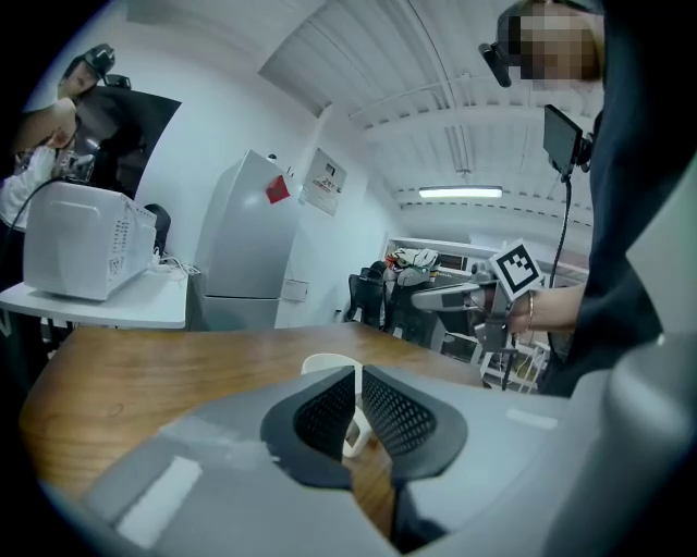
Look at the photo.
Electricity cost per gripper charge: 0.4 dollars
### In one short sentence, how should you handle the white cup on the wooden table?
Grip it gently and keep it upright so that it doesn't tip or spill.

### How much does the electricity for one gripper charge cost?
0.4 dollars

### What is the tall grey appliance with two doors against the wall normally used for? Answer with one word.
Refrigeration

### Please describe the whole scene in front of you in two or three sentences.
You are looking over a wooden table in a white-walled room, with a pair of black gripper fingers near a white cup. A person on the right holds a device with a black-and-white square marker, and another person stands on the left near a white appliance on a white table. A tall fridge, dark chairs and cluttered shelves are in the background, under a lit ceiling lamp.

### the mug at (325, 363) further than 500 mm from cam
nope

